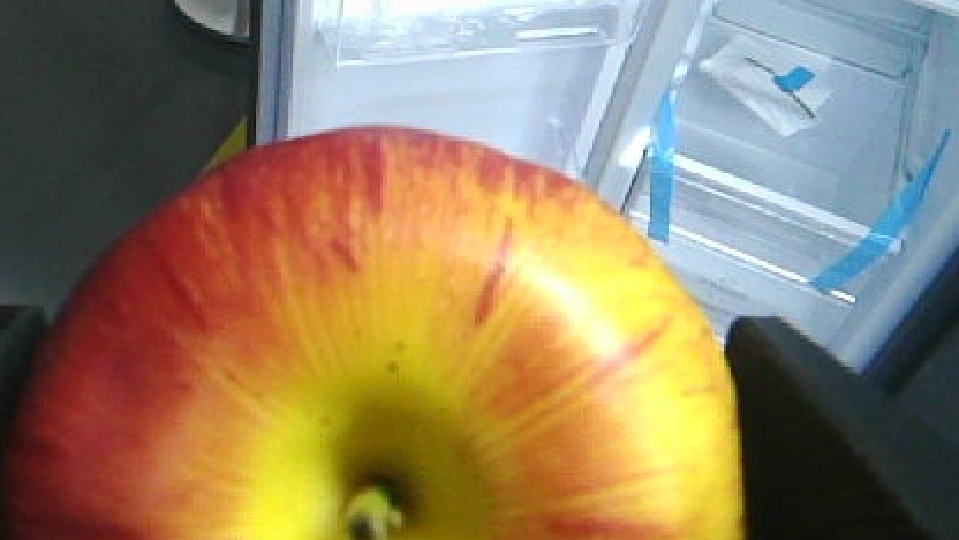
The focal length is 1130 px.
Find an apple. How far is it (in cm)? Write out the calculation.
Position in the image: (376, 428)
Opposite edges: (17, 413), (734, 413)
Size in pixels = 734 - 17 = 717 px
Real size ~ 6.2 cm
Depth = focal length * real size / size in pixels = 1130 * 6.2 / 717 = 9.8 cm
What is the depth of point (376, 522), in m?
0.097
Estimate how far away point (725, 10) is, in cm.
155.4
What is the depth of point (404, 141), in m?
0.107
